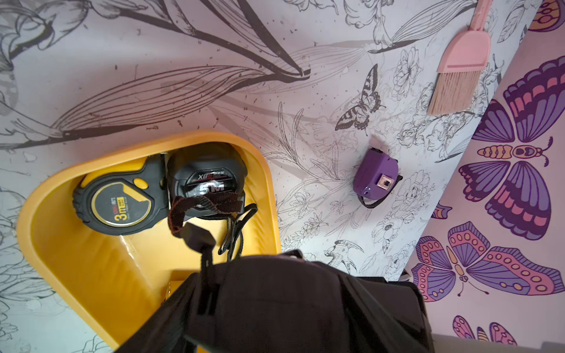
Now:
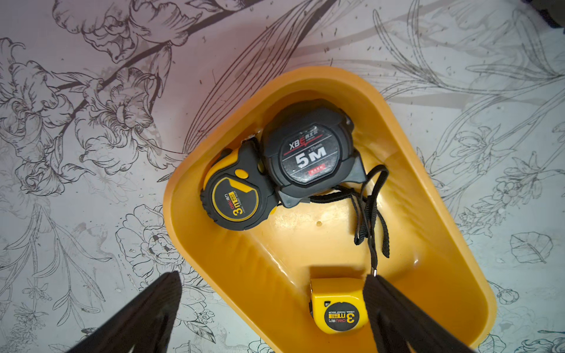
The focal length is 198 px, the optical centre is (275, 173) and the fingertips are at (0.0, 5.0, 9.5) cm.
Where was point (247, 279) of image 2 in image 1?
[103, 285]
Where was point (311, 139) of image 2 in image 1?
[217, 177]
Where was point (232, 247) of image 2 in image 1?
[94, 250]
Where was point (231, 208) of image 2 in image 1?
[113, 213]
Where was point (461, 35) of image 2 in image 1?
[313, 141]
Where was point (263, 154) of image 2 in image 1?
[172, 174]
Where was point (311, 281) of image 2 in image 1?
[170, 283]
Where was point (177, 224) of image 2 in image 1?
[35, 223]
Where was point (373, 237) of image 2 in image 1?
[233, 250]
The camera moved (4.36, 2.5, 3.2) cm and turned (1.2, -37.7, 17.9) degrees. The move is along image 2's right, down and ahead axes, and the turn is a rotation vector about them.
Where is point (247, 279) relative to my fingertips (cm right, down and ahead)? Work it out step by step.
Same point in image 1: (103, 285)
Lens distortion: small
Without the rotation = (103, 285) rotated by (-1.2, 37.7, -17.9) degrees = (293, 286)
Shift in x = 293 - 247 = 46 px
Pixels from centre = 293 - 275 = 18 px
Depth = (focal length * move right - pixels from centre * move ahead) / shift = (198 * 4.36 - 18 * 3.2) / 46 = (863.28 - 57.6) / 46 = 805.68 / 46 = 17.5 cm
Right of the camera ~ -2.5 cm
Down from the camera ~ 8.8 cm
From the fingertips = (right, down, depth) - fingertips = (-2.5, 8.8, 17.5) - (0.0, 5.0, 9.5) = (-2.5, 3.8, 8.0) cm
Between the fingers? no
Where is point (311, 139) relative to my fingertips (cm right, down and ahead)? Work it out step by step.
Same point in image 1: (217, 177)
Lens distortion: small
Without the rotation = (217, 177) rotated by (-1.2, 37.7, -17.9) degrees = (355, 178)
Shift in x = 355 - 311 = 44 px
Pixels from centre = 355 - 275 = 80 px
Depth = (focal length * move right - pixels from centre * move ahead) / shift = (198 * 4.36 - 80 * 3.2) / 44 = (863.28 - 256) / 44 = 607.28 / 44 = 13.8 cm
Right of the camera ~ 2.5 cm
Down from the camera ~ -2.2 cm
From the fingertips = (right, down, depth) - fingertips = (2.5, -2.2, 13.8) - (0.0, 5.0, 9.5) = (2.5, -7.2, 4.3) cm
Between the fingers? no
